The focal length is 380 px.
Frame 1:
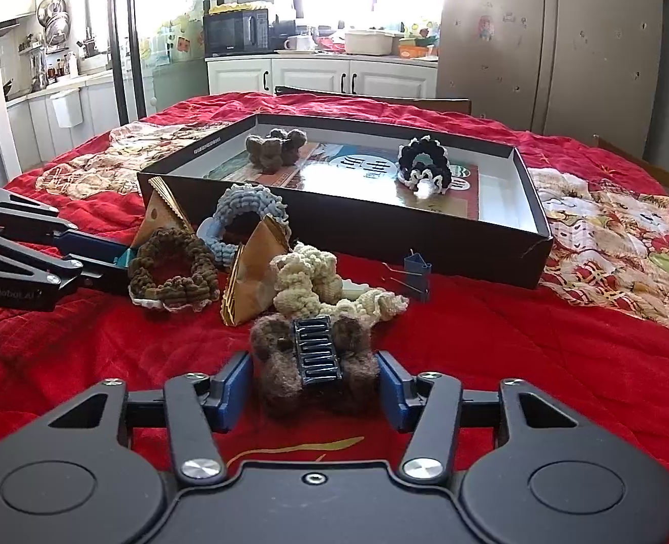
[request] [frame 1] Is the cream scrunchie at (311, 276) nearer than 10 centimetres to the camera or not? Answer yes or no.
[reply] no
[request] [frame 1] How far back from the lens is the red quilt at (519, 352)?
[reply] 18.4 centimetres
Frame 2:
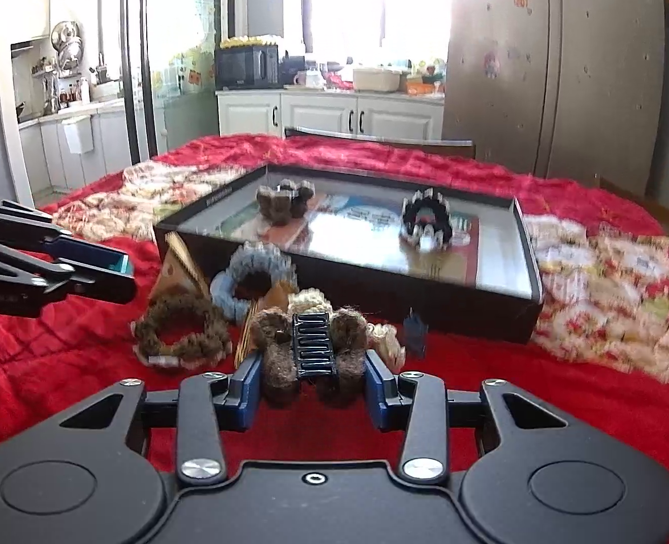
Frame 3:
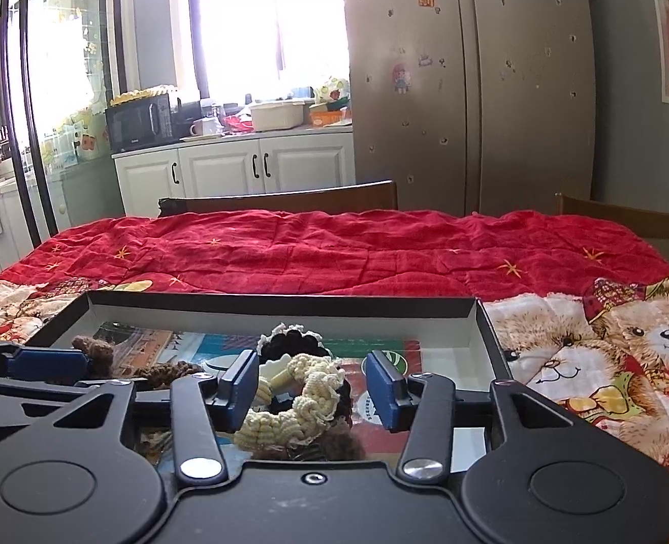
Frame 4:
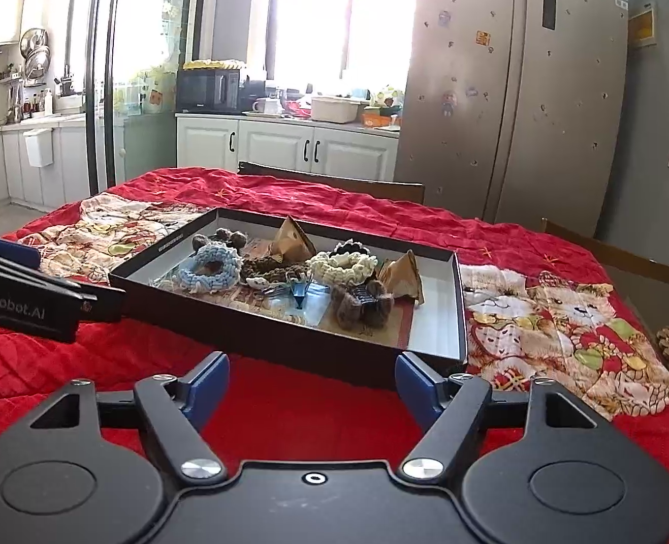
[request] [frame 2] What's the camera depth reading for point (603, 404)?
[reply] 18.8 centimetres
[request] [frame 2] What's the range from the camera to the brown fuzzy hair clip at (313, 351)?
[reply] 13.1 centimetres
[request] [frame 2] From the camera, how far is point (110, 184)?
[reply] 52.7 centimetres
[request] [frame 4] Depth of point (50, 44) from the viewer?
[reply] 251.0 centimetres
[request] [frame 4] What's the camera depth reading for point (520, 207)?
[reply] 138.6 centimetres
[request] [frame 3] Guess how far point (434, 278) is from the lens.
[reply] 35.0 centimetres
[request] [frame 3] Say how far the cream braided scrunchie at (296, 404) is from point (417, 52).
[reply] 124.1 centimetres
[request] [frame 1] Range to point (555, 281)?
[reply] 23.5 centimetres
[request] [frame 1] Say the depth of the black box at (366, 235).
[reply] 24.5 centimetres
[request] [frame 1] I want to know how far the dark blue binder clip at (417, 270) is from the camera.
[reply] 21.5 centimetres
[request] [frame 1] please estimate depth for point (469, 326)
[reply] 20.2 centimetres
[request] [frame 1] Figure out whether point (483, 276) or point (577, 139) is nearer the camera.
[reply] point (483, 276)
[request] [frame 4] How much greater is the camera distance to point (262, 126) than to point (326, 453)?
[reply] 170.0 centimetres
